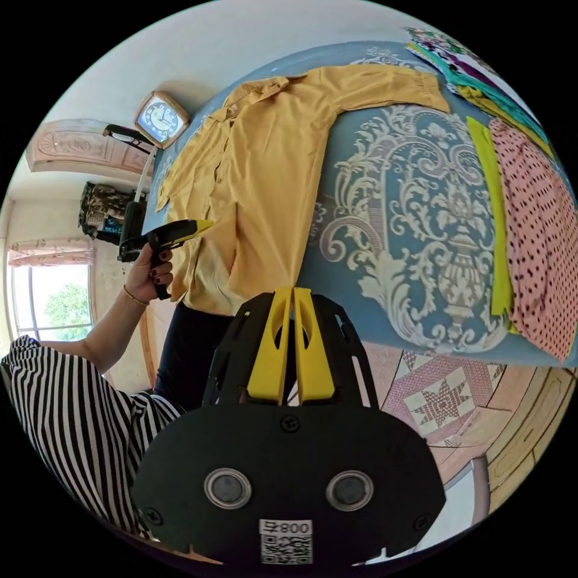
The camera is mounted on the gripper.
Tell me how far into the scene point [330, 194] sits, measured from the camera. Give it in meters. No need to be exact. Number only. 0.25
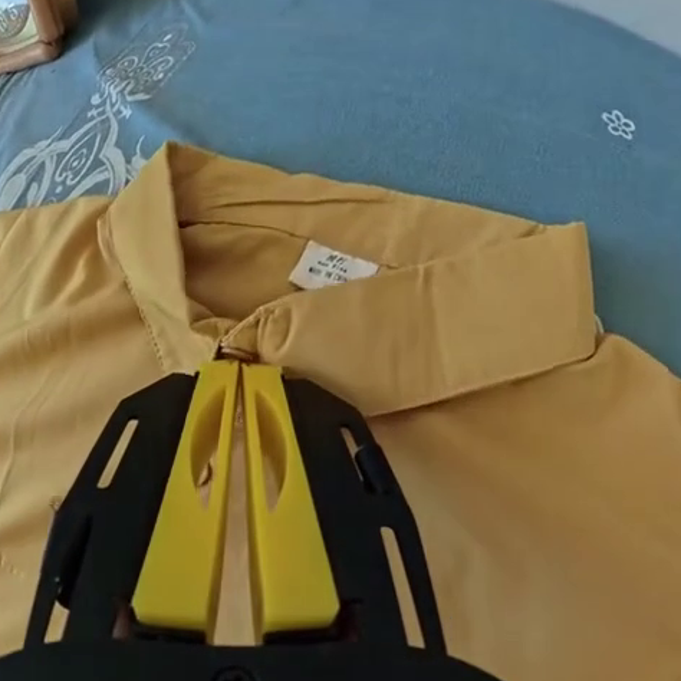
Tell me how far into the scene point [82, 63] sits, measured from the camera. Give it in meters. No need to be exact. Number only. 0.34
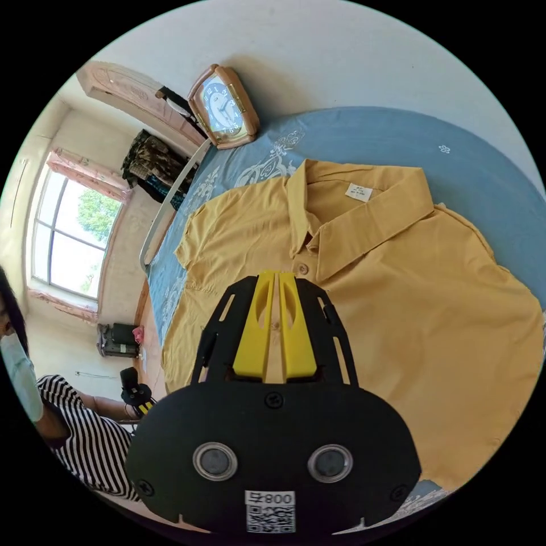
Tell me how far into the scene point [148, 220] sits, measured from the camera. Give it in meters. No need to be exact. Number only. 2.19
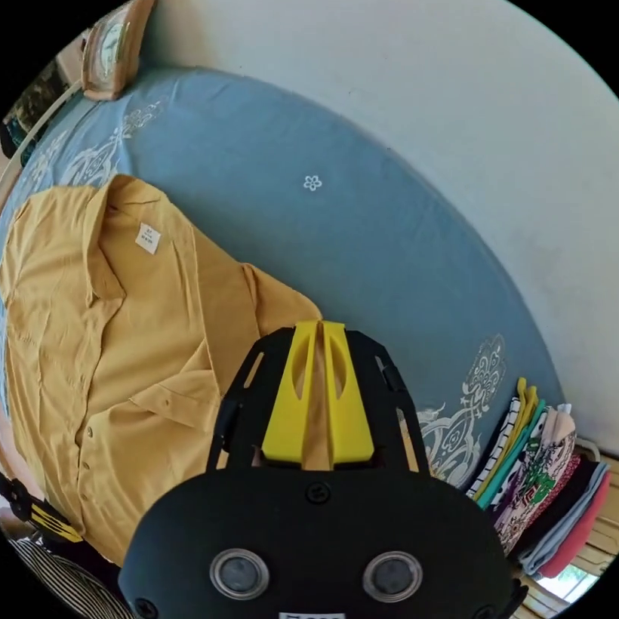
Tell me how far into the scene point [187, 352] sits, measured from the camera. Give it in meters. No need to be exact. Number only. 0.21
